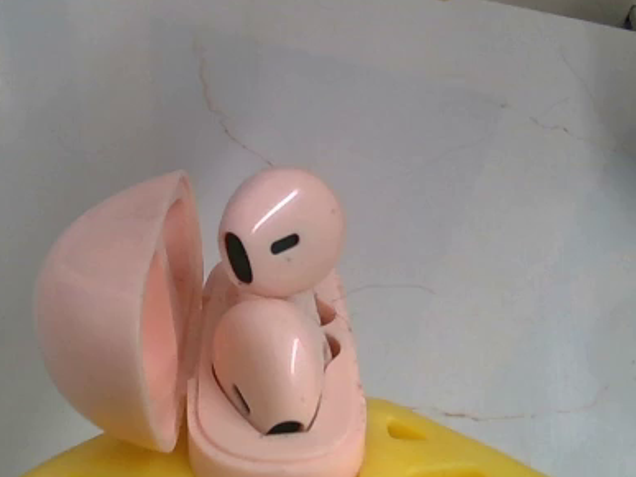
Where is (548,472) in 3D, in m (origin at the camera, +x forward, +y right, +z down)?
(0.247, 0.084, 0.085)

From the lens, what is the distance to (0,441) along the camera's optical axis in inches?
8.74

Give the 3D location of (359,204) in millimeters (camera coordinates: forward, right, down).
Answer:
(344, 21, -18)

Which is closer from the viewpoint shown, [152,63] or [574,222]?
[574,222]

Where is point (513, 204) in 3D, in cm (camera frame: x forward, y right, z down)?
(36.3, 10.7, -1.9)

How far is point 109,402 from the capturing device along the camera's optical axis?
6.8 cm

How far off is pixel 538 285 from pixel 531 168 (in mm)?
98

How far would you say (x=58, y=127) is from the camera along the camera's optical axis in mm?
356

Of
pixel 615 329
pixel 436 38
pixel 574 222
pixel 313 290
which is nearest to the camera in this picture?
pixel 313 290

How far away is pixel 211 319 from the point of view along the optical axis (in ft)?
0.266

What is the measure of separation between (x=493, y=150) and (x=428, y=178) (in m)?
0.057

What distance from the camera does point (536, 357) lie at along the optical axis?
11.27 inches

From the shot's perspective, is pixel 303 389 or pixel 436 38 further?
pixel 436 38

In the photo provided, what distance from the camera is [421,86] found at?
44.5 centimetres

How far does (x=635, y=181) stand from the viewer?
1.295 ft

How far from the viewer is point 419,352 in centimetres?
27.9

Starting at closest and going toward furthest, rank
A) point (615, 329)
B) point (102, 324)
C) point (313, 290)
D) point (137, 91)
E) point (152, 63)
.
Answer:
point (102, 324) → point (313, 290) → point (615, 329) → point (137, 91) → point (152, 63)

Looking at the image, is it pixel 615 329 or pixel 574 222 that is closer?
pixel 615 329

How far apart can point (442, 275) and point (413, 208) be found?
0.160 ft

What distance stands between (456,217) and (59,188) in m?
0.206

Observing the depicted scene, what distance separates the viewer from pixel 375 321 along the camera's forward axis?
28.7 centimetres

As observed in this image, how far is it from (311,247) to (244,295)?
1.1 cm
